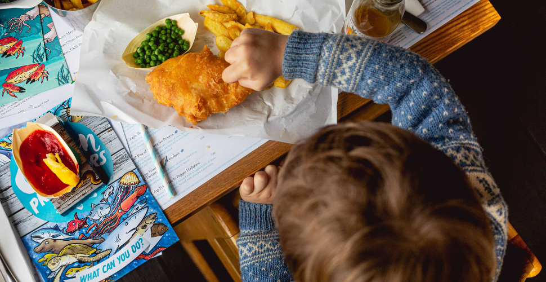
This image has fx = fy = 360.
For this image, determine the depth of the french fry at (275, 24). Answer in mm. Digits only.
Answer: 480
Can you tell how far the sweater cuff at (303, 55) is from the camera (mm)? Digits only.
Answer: 393
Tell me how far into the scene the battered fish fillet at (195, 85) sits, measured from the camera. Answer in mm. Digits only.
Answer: 468
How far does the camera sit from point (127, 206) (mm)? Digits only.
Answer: 468
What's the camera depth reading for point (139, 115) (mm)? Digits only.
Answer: 471
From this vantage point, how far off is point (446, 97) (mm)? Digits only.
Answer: 390
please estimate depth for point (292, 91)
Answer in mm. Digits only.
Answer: 480
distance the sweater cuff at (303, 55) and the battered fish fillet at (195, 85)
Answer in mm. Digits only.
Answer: 156
